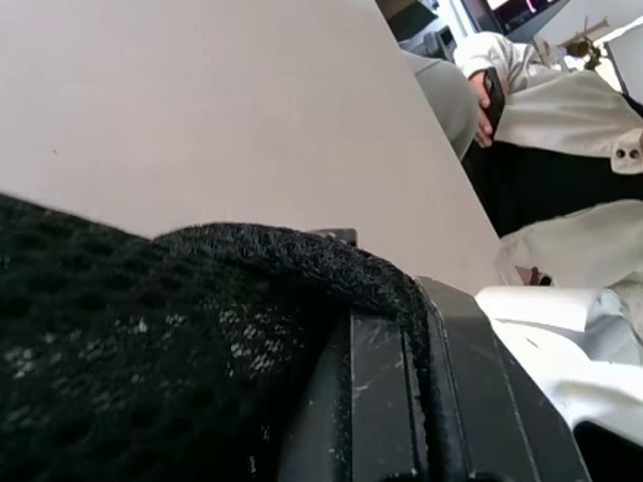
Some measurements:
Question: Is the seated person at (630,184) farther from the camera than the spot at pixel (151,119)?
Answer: yes

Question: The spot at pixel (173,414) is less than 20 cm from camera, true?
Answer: yes

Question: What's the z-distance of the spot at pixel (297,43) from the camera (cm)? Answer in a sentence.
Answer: The camera is separated from the spot at pixel (297,43) by 40.7 cm.

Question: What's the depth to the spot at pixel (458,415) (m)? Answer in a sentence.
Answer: The camera sees the spot at pixel (458,415) at a depth of 0.063 m.

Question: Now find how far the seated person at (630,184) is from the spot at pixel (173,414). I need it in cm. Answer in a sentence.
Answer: The real-world distance between the spot at pixel (173,414) and the seated person at (630,184) is approximately 113.4 cm.

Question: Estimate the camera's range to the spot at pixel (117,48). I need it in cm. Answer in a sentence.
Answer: The camera sees the spot at pixel (117,48) at a depth of 25.4 cm.

